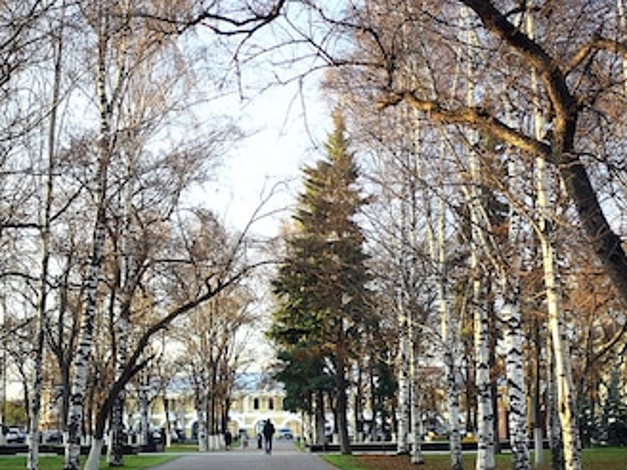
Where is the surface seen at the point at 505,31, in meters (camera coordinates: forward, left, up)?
(10.14, -1.81, 1.92)

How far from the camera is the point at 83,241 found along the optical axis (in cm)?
3915

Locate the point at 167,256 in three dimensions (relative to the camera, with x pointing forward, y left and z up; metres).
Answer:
(35.62, 4.79, -0.72)

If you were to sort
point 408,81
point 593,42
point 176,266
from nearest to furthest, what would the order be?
point 593,42
point 408,81
point 176,266

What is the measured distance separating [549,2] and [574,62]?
0.74 meters

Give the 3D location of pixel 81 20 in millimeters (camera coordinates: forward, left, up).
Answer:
(27809, 5924, 5492)

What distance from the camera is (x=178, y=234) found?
110 ft

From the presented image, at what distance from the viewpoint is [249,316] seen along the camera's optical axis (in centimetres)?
6440

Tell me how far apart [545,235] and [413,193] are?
14022 mm

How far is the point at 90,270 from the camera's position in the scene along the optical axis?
3092 centimetres

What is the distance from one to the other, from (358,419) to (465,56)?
4866 cm

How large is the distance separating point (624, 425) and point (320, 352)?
15.5 metres

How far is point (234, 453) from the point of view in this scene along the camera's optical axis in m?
65.8

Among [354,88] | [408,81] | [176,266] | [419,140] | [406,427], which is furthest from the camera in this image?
[406,427]

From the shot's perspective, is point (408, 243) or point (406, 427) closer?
point (408, 243)

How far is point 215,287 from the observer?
35499 mm

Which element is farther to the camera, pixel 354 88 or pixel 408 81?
pixel 408 81

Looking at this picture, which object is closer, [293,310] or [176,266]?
[176,266]

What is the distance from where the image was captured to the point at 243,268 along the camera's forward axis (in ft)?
108

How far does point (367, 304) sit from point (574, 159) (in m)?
25.9

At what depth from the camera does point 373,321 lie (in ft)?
163

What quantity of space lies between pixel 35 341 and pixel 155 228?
15.0m

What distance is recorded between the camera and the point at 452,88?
913 inches
